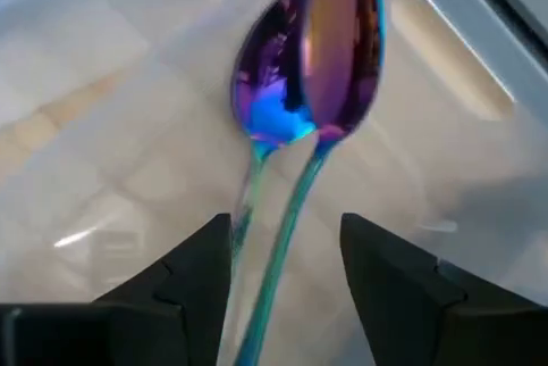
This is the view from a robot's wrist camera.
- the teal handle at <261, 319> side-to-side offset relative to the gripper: left by 0.4in
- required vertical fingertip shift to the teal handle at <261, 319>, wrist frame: down by 2.7in
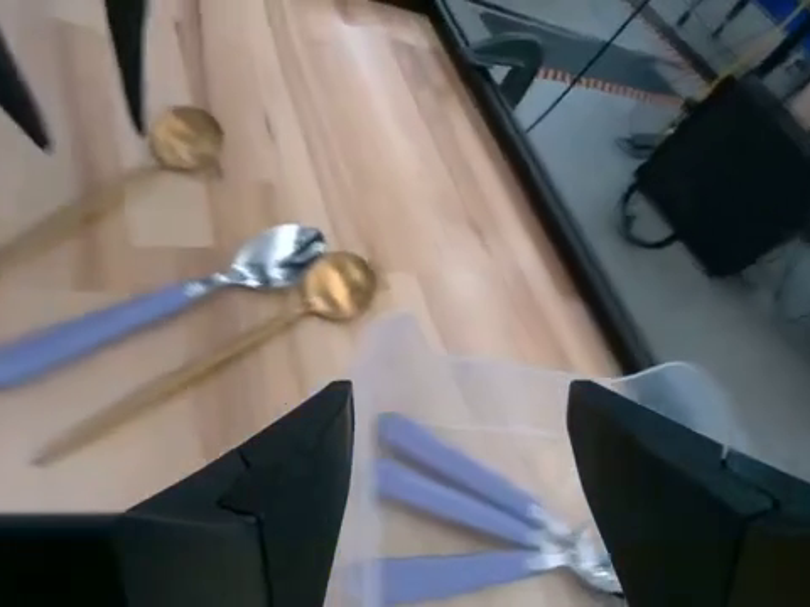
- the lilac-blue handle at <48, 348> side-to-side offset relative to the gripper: left by 6.4in
